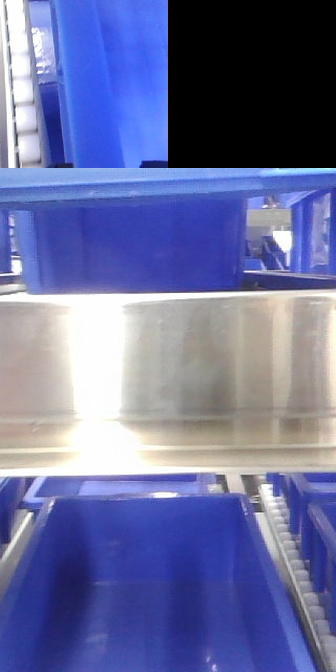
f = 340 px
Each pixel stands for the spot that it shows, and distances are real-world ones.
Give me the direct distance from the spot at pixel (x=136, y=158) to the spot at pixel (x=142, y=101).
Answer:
About 5.2 cm
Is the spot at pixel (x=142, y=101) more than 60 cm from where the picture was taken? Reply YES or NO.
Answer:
NO
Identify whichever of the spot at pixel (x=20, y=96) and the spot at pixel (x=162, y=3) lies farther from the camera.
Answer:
The spot at pixel (x=20, y=96)
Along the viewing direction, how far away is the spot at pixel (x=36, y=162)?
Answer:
About 36.6 cm
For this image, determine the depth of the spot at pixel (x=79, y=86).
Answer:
About 10.9 cm
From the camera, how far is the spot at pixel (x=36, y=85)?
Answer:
About 41.9 cm
